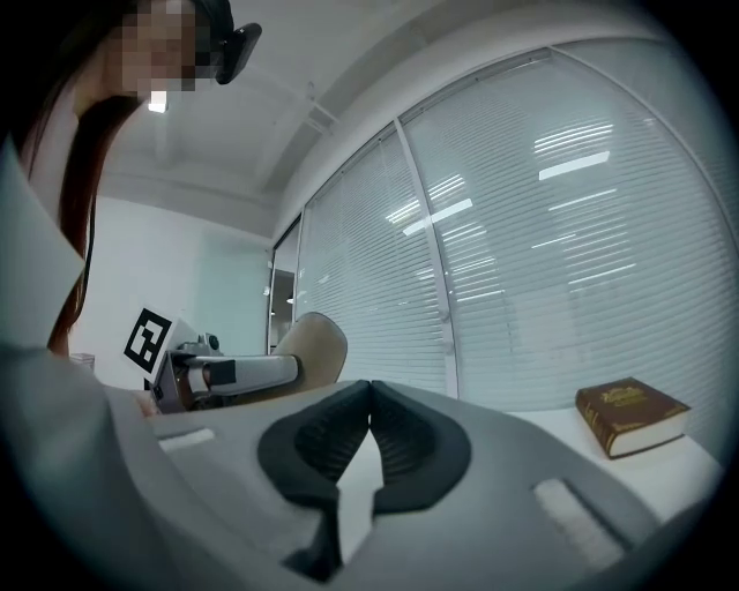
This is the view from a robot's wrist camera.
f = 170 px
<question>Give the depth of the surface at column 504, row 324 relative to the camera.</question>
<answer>Approx. 41.0 centimeters</answer>
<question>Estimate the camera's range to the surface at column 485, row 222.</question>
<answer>Approx. 47.9 centimeters</answer>
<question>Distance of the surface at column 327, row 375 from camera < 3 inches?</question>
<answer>No</answer>
